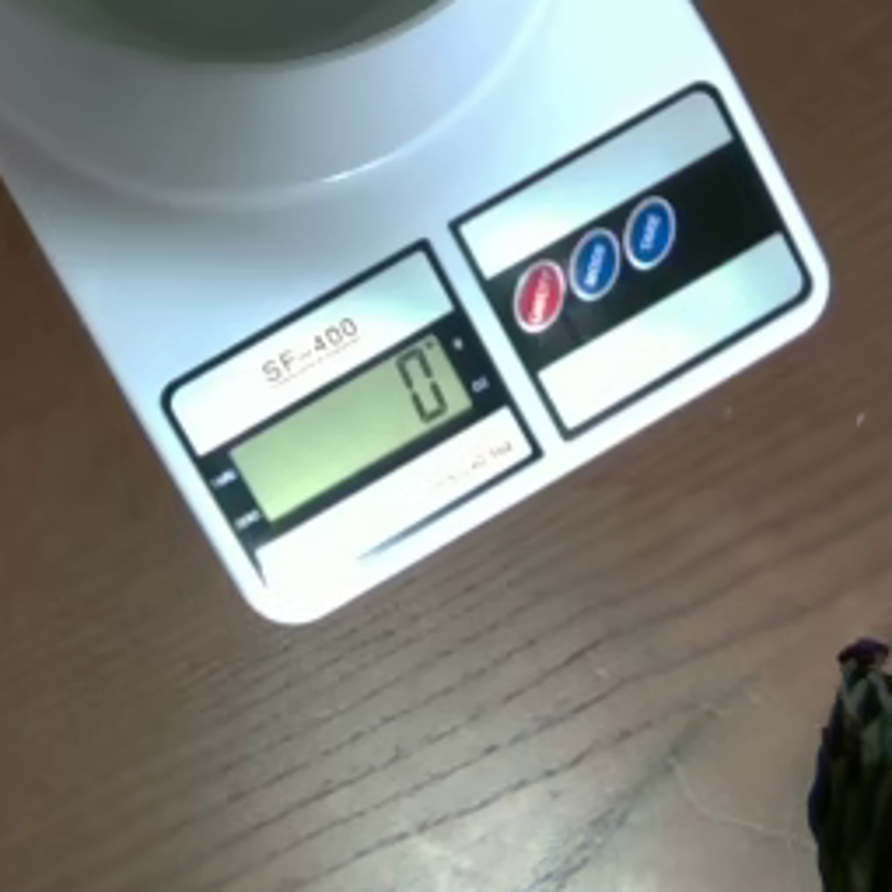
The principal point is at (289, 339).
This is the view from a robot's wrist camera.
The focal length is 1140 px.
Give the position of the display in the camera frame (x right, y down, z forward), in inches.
(0.9, 0.6, 9.9)
